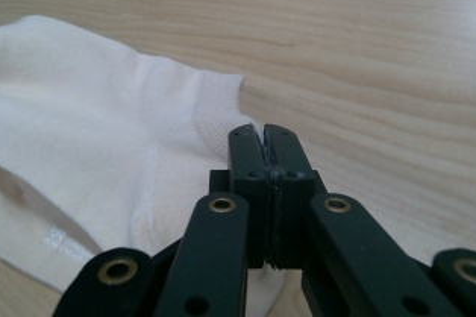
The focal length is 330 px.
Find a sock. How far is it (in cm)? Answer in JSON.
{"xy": [97, 123], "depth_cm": 15.2}
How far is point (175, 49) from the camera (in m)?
0.232
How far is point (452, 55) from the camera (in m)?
0.171
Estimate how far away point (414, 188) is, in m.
0.141
